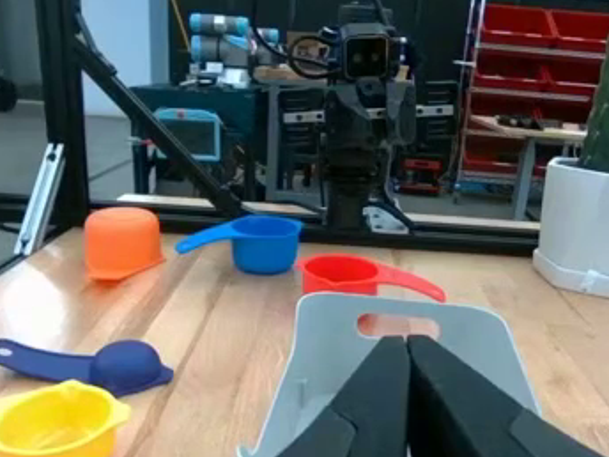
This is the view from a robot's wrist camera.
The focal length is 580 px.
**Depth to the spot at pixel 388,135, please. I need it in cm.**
55.5 cm.

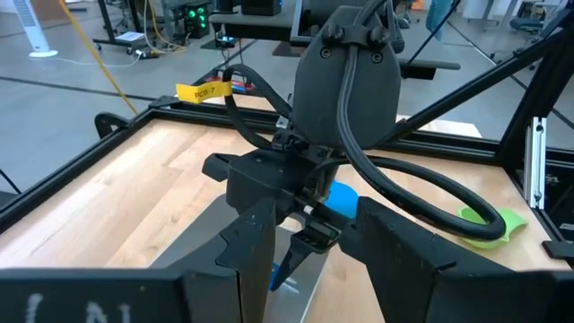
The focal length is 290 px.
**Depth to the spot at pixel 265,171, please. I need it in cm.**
19.8 cm.

